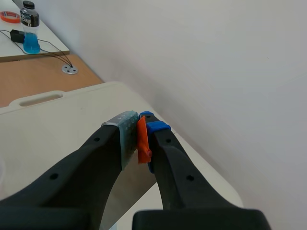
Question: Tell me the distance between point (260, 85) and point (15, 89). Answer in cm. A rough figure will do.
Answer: 86

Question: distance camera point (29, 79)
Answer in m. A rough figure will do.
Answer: 0.78

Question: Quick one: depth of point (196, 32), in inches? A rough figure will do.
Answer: 22

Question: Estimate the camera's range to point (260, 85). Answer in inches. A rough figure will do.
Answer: 20

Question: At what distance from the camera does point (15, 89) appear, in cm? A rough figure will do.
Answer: 72

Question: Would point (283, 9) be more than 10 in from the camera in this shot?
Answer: yep

